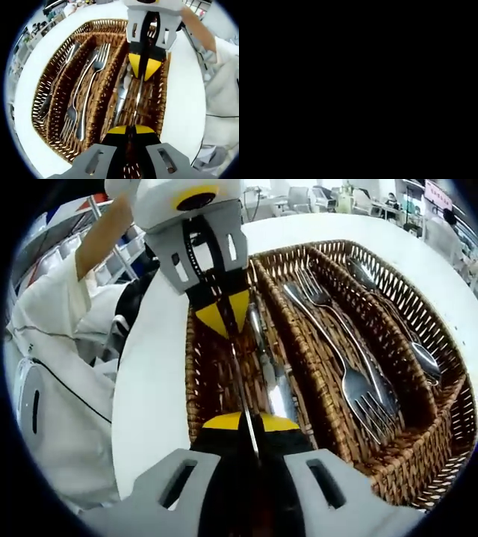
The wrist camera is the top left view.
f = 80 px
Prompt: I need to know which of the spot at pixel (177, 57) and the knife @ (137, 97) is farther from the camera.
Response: the spot at pixel (177, 57)

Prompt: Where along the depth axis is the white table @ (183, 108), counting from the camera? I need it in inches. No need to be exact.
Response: about 6 in

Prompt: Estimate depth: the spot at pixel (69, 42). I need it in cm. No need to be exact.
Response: about 14 cm

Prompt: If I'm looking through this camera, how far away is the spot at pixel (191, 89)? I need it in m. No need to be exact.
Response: about 0.16 m

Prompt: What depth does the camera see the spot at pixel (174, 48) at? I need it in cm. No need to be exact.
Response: about 21 cm

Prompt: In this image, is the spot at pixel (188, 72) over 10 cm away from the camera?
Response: yes

